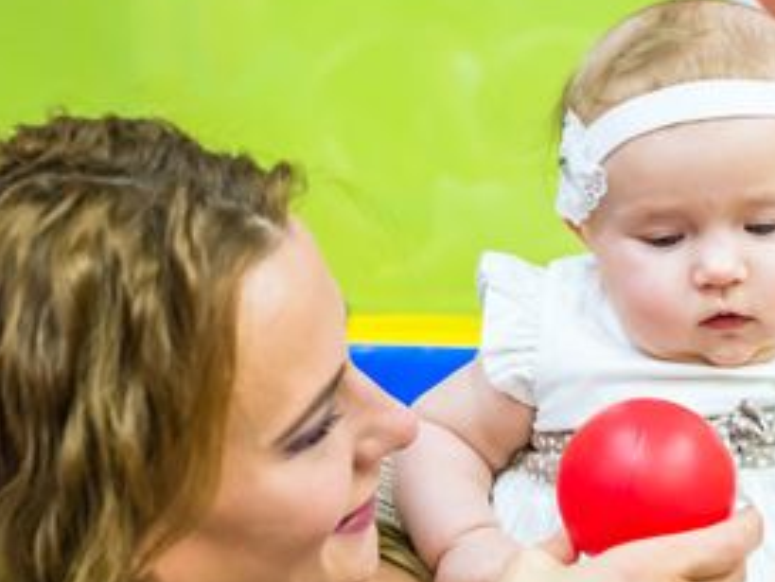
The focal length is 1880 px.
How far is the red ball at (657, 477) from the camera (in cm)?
85.0
